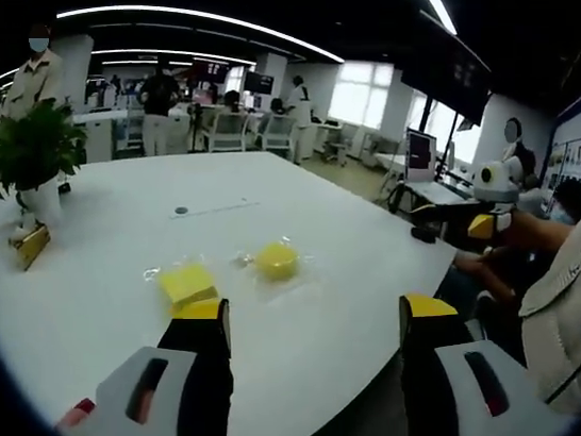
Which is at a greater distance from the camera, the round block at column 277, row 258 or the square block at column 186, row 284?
the round block

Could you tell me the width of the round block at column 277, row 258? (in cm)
8.3 cm

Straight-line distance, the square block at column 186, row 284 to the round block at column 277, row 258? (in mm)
184 mm

